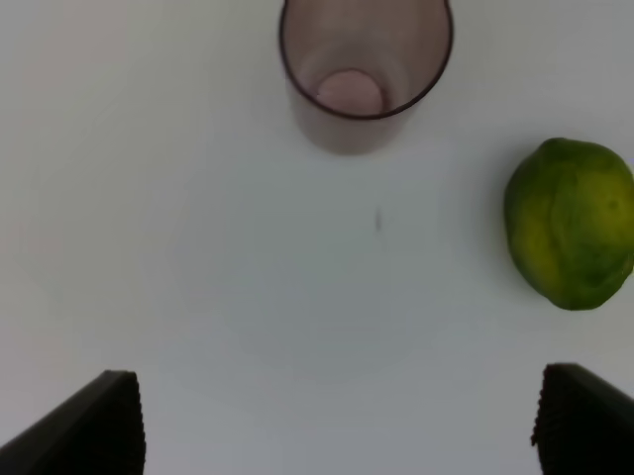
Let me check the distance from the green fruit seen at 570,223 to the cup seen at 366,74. 14 centimetres
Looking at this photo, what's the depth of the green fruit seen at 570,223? 28 centimetres
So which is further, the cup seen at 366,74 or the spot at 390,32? the cup seen at 366,74
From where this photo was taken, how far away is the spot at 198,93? 34 centimetres
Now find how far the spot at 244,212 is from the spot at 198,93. 7 centimetres
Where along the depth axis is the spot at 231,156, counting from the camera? 33 centimetres
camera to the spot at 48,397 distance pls 32 centimetres
